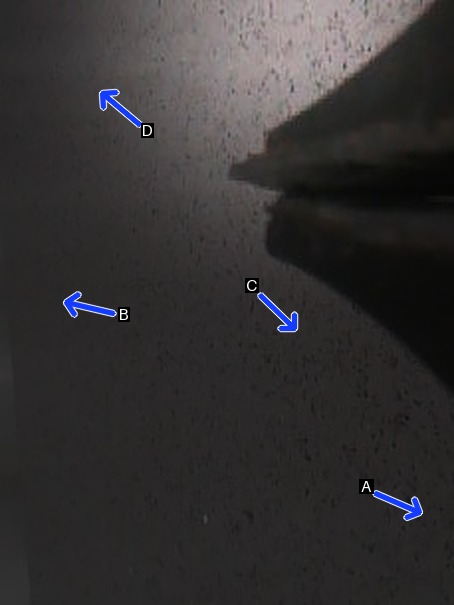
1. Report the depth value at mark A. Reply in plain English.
The scene depth at mark A is 0.359m.
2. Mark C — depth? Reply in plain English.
The z-distance from the camera to mark C is 0.412m.
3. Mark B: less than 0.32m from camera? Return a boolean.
False
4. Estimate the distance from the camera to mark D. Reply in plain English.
Measured from the camera, mark D is 0.555m away.
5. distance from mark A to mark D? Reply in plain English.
The straight-line distance between mark A and mark D is 0.307m.
